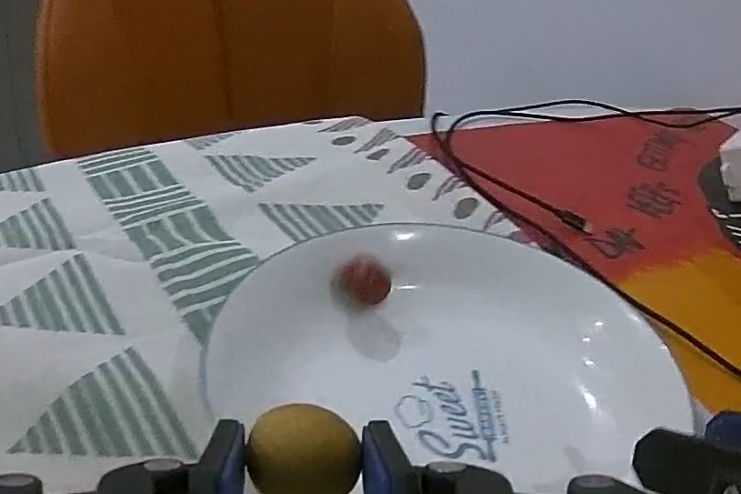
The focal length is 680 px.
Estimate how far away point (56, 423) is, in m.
0.268
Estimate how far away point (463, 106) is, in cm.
121.5
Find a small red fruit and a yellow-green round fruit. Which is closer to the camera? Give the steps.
Small red fruit: at (362, 278), depth ≈ 32.9 cm
Yellow-green round fruit: at (302, 455), depth ≈ 13.4 cm
Compare the depths: 13.4 < 32.9
Answer: yellow-green round fruit
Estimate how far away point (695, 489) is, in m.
0.147
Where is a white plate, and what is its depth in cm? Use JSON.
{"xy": [494, 323], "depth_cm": 33.0}
